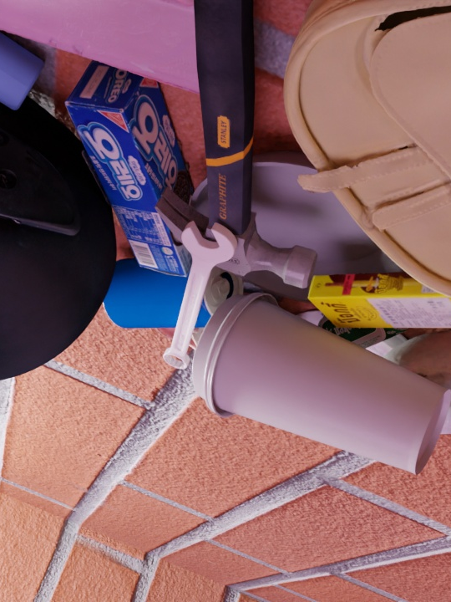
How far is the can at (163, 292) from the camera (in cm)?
82.7
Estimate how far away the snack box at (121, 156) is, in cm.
68.8
